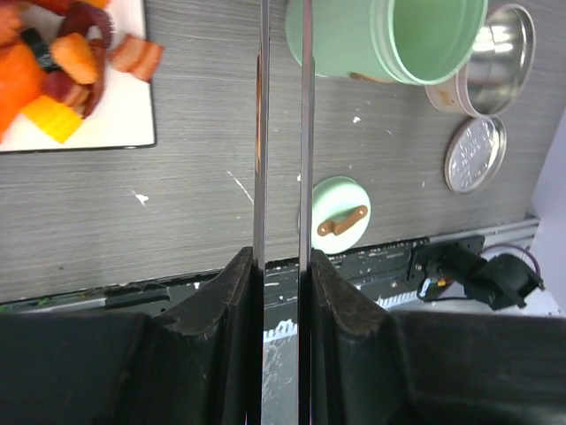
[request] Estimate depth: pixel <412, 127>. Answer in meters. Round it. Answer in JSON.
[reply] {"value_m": 0.50}
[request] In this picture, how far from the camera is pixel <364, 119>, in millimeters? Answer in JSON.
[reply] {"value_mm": 457}
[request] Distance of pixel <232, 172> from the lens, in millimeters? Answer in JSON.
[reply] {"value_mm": 397}
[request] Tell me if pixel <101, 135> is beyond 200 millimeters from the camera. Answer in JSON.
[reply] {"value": true}
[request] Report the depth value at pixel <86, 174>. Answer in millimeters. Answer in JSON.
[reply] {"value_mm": 329}
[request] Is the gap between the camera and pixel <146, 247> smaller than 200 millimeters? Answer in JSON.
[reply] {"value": false}
